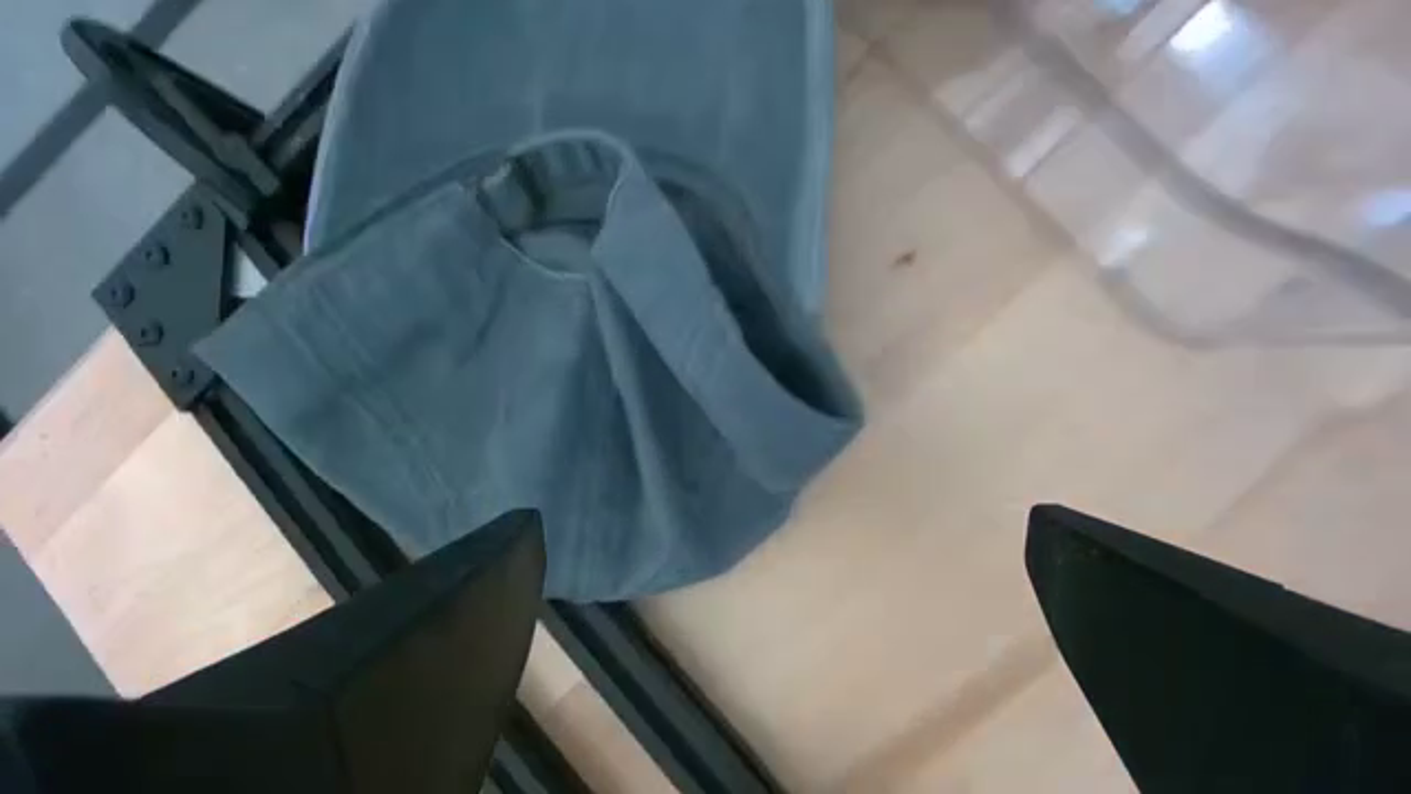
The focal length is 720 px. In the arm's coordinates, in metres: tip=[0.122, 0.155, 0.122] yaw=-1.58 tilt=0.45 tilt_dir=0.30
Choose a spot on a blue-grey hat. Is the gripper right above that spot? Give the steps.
Blue-grey hat: at (552, 351)
Going straight down, the gripper lands at: (798, 497)
Error right in the image ≈ -0.076 m
Error up in the image ≈ 0.044 m
Image right, in the arm's axes = (cos(yaw), sin(yaw)) = (cos(-1.58), sin(-1.58)) = (-0.009, -1.000)
Image up, in the arm's axes = (-sin(yaw), cos(yaw)) = (1.000, -0.009)
Move = error right · image right + error up · image up = -0.076 · (-0.009, -1.000) + 0.044 · (1.000, -0.009) = (0.045, 0.076) m
New position = tip + move = (0.122, 0.155) + (0.045, 0.076) = (0.167, 0.231) m
Distance to move = √(0.045² + 0.076²) = 0.088 m
Lined up (within 0.02 m)? 0.088 ≥ 0.02, so no
